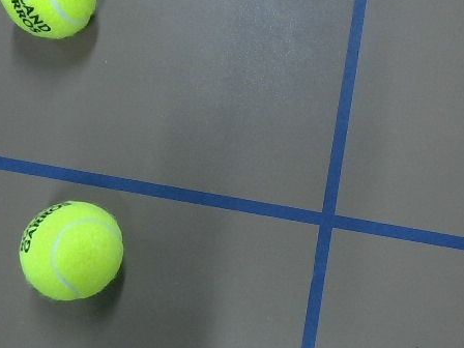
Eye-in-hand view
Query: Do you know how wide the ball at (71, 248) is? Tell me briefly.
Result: It measures about 6.6 centimetres.
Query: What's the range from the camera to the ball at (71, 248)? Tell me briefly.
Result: It's 30.9 centimetres away.
